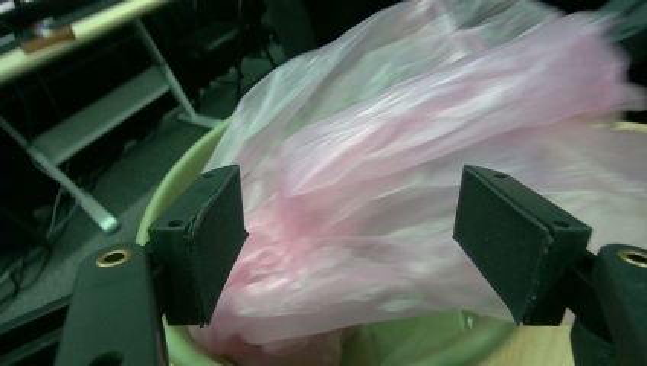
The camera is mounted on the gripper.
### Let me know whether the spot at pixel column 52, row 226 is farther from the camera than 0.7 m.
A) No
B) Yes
B

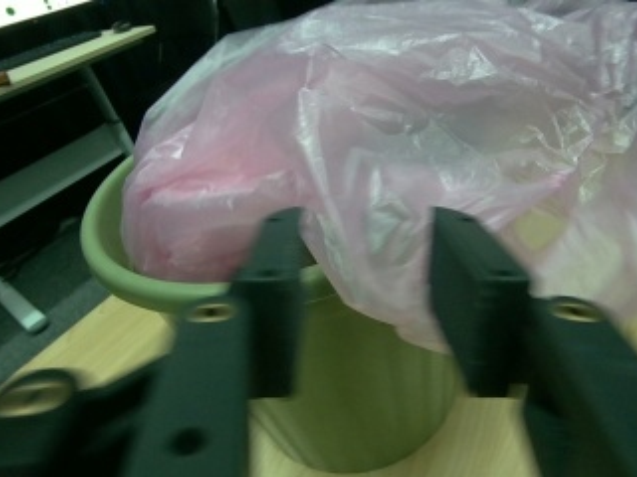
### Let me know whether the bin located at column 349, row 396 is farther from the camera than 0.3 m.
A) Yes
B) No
B

